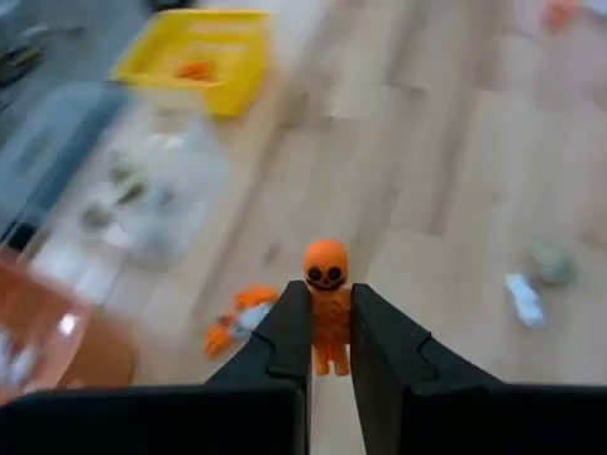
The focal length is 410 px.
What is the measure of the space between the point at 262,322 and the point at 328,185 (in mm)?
291

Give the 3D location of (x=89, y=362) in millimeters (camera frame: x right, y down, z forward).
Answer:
(-142, 89, 265)

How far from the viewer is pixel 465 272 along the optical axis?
295 mm

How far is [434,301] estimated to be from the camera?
29.0 centimetres

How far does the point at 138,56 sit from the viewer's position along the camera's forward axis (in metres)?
0.466

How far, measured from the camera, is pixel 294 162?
0.388m

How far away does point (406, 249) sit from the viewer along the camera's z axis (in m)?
0.315

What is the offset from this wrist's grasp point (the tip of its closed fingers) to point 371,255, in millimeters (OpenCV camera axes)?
(45, 2, 210)

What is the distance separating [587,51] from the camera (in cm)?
36.6

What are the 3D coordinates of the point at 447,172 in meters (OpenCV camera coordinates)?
(0.118, -0.045, 0.340)

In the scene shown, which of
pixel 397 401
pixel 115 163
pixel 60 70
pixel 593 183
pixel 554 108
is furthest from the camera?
pixel 60 70

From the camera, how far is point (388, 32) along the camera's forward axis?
1.469 feet

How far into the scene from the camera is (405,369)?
6.6 cm

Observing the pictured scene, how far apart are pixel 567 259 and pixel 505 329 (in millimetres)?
59

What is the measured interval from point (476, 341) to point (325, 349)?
20.4 centimetres

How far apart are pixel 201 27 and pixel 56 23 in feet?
9.773

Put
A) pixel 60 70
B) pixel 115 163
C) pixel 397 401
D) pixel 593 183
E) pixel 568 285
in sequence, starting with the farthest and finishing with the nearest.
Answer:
pixel 60 70 > pixel 115 163 > pixel 593 183 > pixel 568 285 > pixel 397 401

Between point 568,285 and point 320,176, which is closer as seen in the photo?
point 568,285

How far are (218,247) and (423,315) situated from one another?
0.181 meters

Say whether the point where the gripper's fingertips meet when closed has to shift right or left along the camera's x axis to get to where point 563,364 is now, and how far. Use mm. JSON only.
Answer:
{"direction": "right", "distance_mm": 151}

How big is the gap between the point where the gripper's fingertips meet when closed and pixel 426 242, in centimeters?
22.2

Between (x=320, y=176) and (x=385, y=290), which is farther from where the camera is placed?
(x=320, y=176)

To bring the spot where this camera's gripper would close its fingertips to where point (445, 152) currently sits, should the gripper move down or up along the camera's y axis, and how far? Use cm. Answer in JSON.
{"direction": "up", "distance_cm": 8.4}

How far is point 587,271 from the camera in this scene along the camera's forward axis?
274 mm

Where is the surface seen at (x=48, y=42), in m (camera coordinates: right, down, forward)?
(-1.664, -1.210, 2.618)

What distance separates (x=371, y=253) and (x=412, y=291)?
0.044 metres

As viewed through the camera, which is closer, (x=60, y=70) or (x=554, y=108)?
(x=554, y=108)
